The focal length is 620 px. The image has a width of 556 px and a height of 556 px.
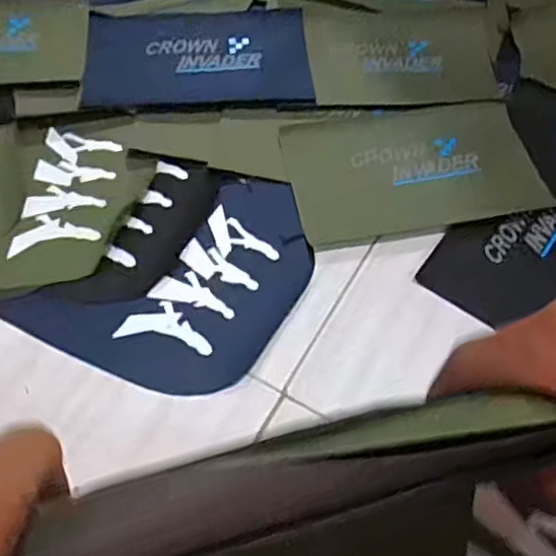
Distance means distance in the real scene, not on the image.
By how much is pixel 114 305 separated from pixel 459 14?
69.3 centimetres

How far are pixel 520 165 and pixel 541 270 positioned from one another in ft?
0.499

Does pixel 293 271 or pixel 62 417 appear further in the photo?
pixel 293 271

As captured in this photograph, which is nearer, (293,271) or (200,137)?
(293,271)

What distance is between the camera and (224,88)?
0.872 metres

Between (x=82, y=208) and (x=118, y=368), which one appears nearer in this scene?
(x=118, y=368)

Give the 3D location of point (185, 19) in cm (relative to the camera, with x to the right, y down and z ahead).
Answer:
(-13.9, -38.7, 93.5)

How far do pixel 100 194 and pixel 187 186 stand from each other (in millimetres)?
105

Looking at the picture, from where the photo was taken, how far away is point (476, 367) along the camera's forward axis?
199 millimetres

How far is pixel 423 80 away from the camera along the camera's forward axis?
883mm

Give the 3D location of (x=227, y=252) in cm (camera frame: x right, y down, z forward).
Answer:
(-5.9, -3.0, 72.8)

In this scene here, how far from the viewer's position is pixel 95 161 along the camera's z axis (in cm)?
79.2

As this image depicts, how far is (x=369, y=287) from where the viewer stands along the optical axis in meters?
0.700

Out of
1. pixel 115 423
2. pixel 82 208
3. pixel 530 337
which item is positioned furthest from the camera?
pixel 82 208

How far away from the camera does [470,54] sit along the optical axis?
913mm

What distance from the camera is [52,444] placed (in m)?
0.178

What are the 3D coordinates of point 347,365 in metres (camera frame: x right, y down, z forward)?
(0.074, 0.093, 0.656)

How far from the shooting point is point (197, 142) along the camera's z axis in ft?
2.652

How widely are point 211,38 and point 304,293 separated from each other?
44.9 centimetres

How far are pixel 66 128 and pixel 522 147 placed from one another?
23.55 inches

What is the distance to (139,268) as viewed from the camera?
0.713 meters

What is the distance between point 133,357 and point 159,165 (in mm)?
264

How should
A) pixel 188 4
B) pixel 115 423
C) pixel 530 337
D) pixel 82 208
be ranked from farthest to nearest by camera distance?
pixel 188 4
pixel 82 208
pixel 115 423
pixel 530 337
